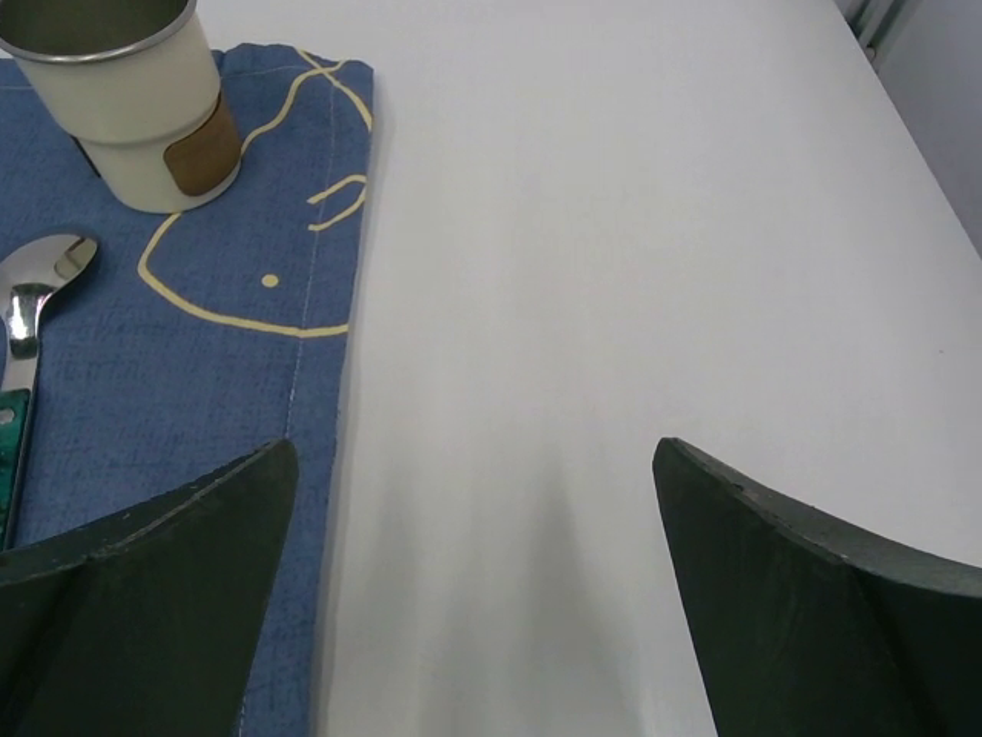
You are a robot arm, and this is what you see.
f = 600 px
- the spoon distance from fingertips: 8.9 inches.
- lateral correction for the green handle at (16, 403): 6.8 inches to the left.
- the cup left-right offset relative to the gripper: 5.4 inches to the left.
